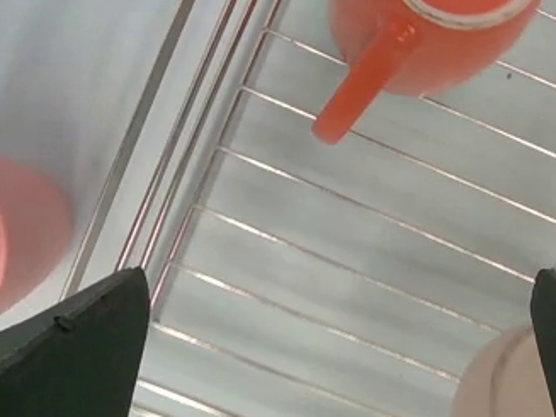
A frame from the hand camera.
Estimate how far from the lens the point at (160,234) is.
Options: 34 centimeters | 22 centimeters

34 centimeters

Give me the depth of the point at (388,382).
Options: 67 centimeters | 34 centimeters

34 centimeters

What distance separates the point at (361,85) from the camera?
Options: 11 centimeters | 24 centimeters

24 centimeters

